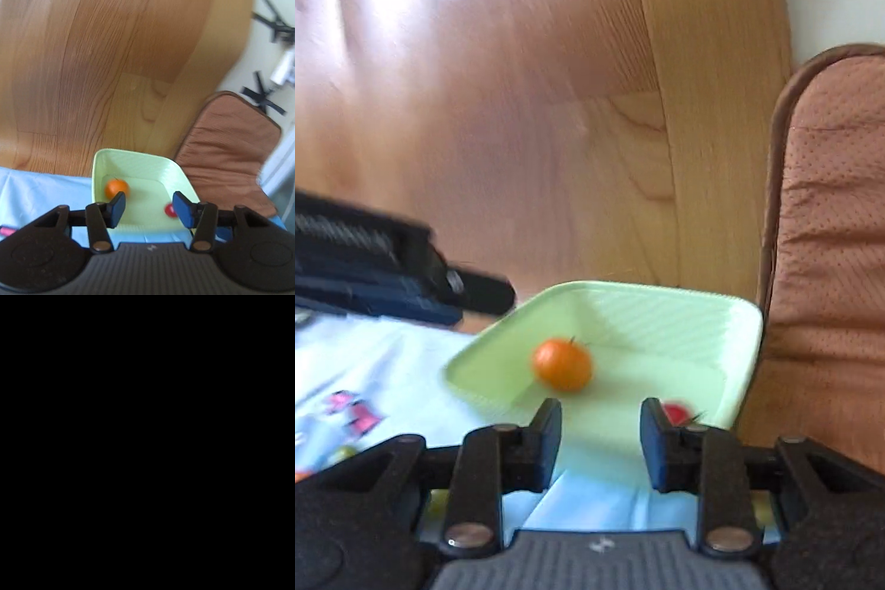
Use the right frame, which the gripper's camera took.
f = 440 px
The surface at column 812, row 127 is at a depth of 0.236 m.
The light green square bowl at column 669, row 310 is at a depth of 0.335 m.
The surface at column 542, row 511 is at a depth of 0.211 m.
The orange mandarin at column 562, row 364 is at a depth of 0.289 m.
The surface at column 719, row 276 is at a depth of 0.327 m.
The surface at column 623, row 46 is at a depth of 0.258 m.
